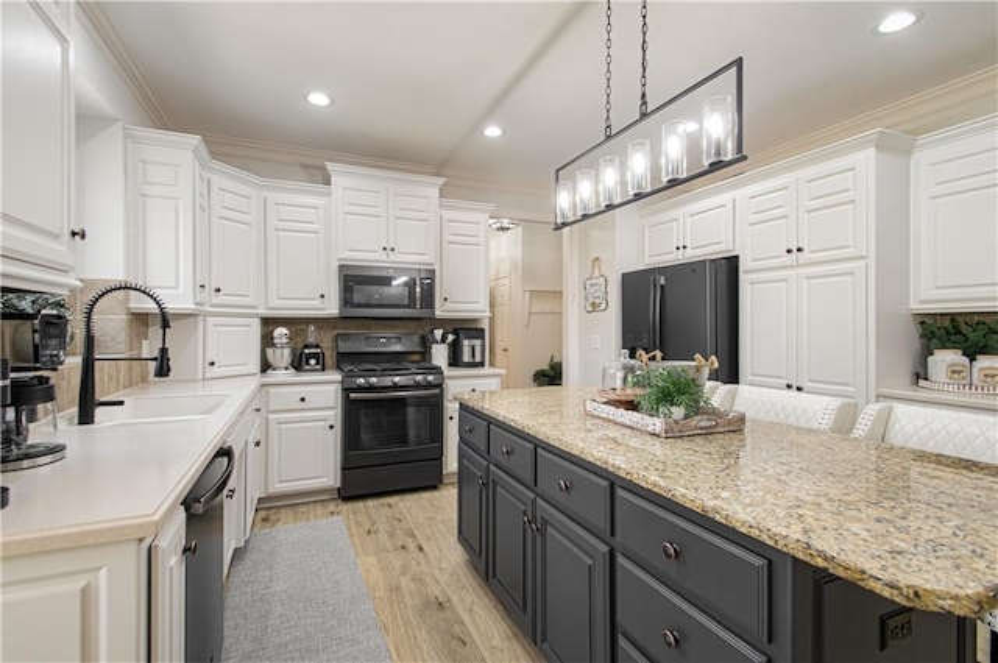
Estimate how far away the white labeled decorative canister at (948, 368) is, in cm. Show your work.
Endpoints: (926, 366), (970, 366)
Physical span: about 24.9 cm
Span in pixels = 970 - 926 = 44 px
Focal length: about 480 px
Distance = focal length * physical span / span in pixels = 480 * 24.9 / 44 = 271.6 cm
